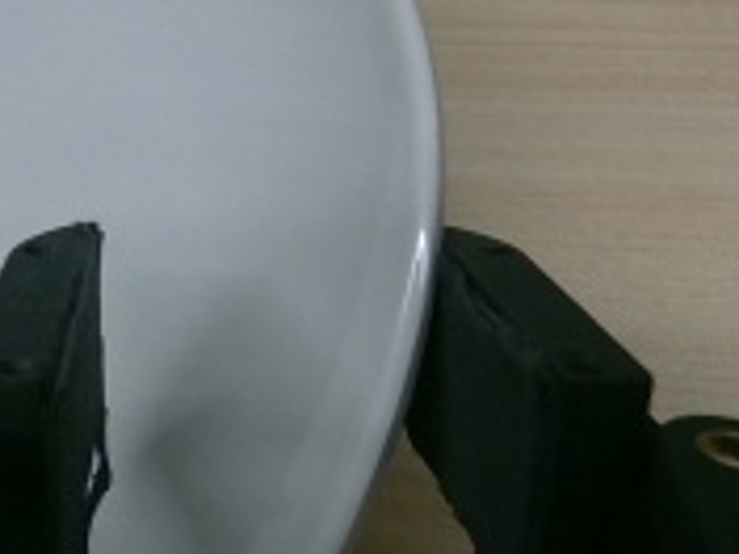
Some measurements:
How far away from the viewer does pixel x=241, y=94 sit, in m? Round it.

0.13 metres

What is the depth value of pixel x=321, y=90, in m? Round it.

0.12 metres

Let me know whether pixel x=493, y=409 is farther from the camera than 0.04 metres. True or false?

true

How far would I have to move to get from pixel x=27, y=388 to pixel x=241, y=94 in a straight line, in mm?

75 millimetres

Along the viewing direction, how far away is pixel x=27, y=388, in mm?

67 millimetres

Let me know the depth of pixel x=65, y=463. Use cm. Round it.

7 centimetres

